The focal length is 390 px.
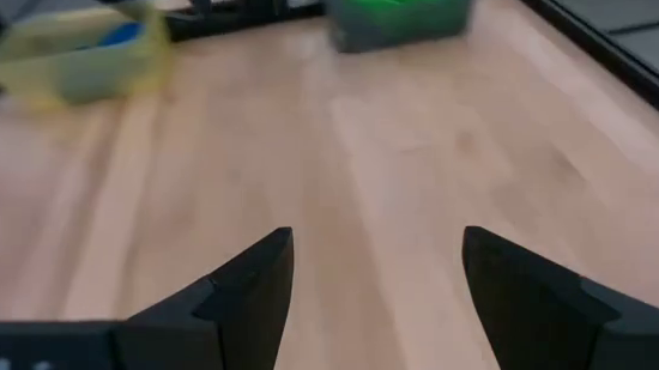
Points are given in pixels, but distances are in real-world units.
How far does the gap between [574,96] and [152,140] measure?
0.433 meters

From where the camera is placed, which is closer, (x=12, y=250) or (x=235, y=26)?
(x=12, y=250)

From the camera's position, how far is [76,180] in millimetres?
380

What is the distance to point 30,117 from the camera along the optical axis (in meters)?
0.464

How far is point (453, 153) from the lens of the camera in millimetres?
345

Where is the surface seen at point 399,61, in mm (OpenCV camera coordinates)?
(83, -146, 454)

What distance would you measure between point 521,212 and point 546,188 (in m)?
0.034

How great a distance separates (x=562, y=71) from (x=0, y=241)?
0.565 m

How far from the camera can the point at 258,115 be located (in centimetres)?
41.5

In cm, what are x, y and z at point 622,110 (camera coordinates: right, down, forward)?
(27.6, -7.0, 35.4)

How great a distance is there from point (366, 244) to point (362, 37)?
27.7cm

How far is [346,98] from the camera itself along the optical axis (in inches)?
16.37

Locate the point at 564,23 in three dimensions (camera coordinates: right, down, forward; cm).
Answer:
(28.2, -19.4, 44.9)

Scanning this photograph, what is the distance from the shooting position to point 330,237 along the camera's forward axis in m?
0.302

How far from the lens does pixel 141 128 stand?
16.70 inches

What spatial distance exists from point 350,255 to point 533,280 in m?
0.221

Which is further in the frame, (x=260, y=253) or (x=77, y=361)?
(x=260, y=253)

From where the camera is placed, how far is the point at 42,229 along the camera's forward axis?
342mm

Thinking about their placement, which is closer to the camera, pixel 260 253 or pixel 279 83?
pixel 260 253

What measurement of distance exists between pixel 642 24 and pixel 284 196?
231.0 cm

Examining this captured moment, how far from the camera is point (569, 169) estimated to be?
1.037 feet

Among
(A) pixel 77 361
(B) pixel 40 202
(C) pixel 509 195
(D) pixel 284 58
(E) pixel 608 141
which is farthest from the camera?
(D) pixel 284 58

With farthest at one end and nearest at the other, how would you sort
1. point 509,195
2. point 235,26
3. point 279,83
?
point 235,26 → point 279,83 → point 509,195
